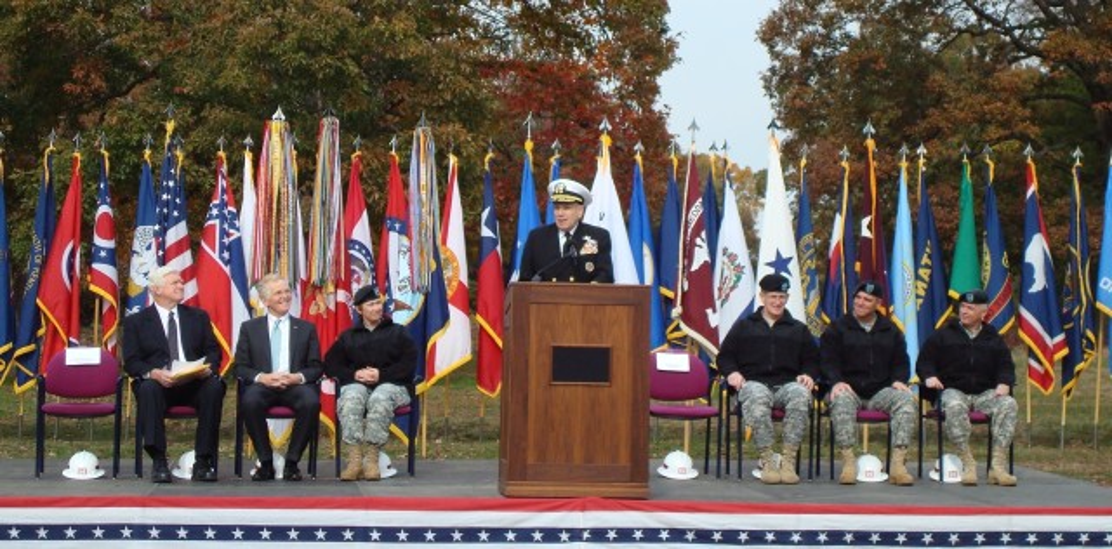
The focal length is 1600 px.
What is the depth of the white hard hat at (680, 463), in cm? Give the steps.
Opposite edges: (656, 470), (698, 470)
Actual span across the line of sight ≈ 26.3 cm
Apparent span = 698 - 656 = 42 px
Depth = focal length * actual span / apparent span = 1600 * 26.3 / 42 = 1001.9 cm
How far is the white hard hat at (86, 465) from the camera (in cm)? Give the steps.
Opposite edges: (62, 472), (105, 472)
Actual span across the line of sight ≈ 26.1 cm
Apparent span = 105 - 62 = 43 px
Depth = focal length * actual span / apparent span = 1600 * 26.1 / 43 = 971.2 cm
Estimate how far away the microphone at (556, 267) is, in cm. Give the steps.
Opposite edges: (530, 278), (576, 263)
Actual span across the line of sight ≈ 26.2 cm
Apparent span = sqrt((576 - 530)^2 + (278 - 263)^2) = 48 px
Depth = focal length * actual span / apparent span = 1600 * 26.2 / 48 = 873.3 cm
